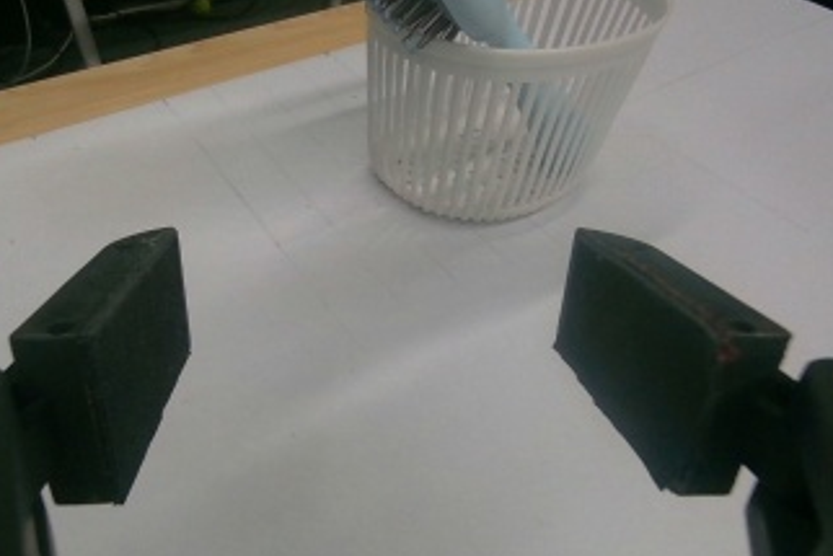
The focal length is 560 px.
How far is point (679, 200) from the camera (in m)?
0.31
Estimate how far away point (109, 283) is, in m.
0.09
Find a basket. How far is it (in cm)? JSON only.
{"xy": [508, 102], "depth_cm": 22.9}
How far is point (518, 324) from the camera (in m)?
0.25
